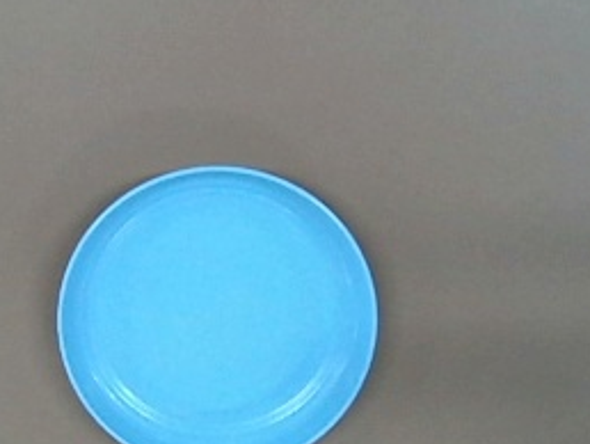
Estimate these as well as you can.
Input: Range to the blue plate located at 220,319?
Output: 567 mm
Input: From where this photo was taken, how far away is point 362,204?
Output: 568 mm
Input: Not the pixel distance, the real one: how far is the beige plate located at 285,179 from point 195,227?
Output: I'd need a view that shows the beige plate, and this one doesn't.
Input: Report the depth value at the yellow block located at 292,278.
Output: I don't see any yellow block in this image.
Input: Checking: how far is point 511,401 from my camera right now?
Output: 604 mm
